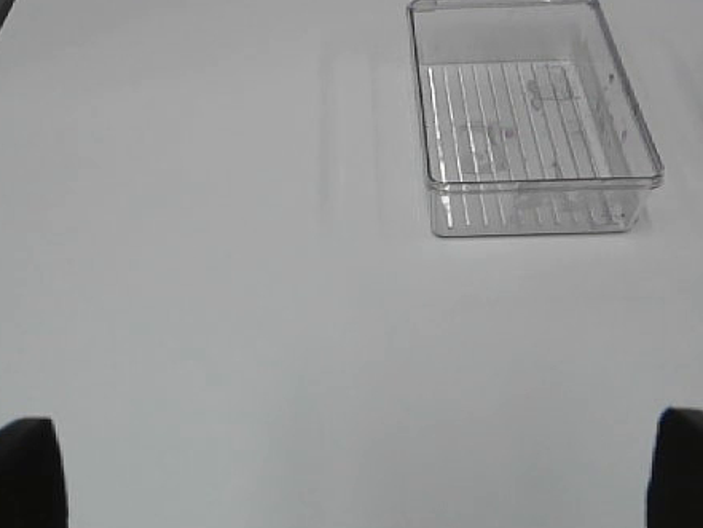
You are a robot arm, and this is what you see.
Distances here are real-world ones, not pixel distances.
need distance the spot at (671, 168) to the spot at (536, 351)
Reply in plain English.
Around 7.1in, point to point.

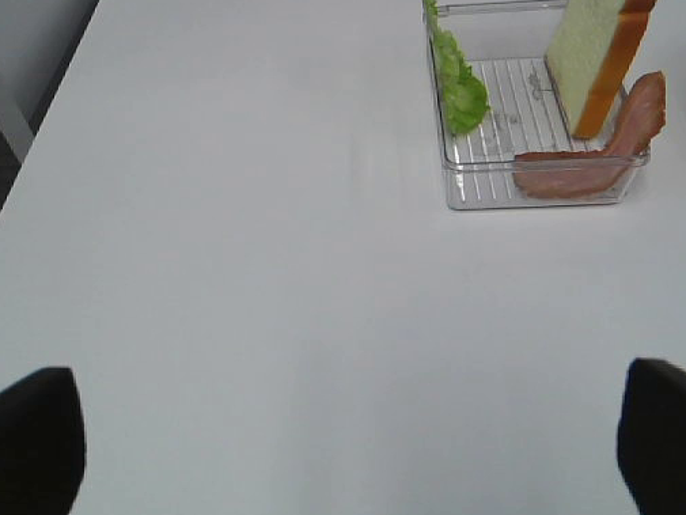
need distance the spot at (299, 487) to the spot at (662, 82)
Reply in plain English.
Around 13.1in, point to point.

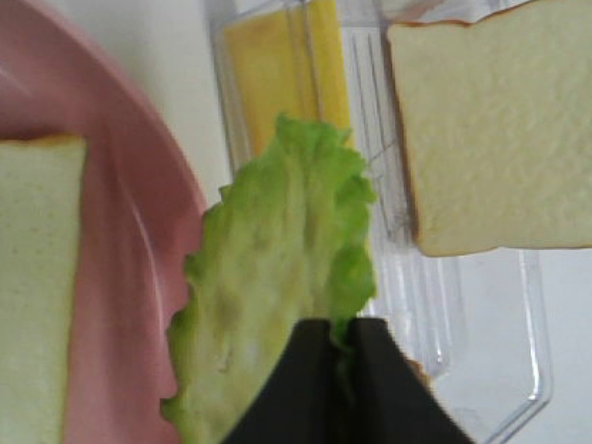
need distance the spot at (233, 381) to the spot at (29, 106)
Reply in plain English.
Around 3.8in, point to point.

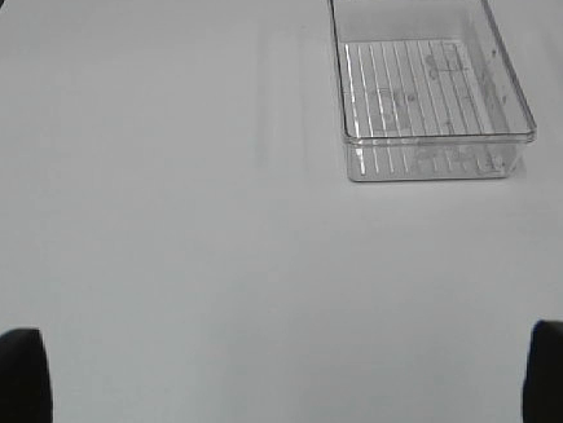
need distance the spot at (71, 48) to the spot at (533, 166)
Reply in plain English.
Around 16.2in, point to point.

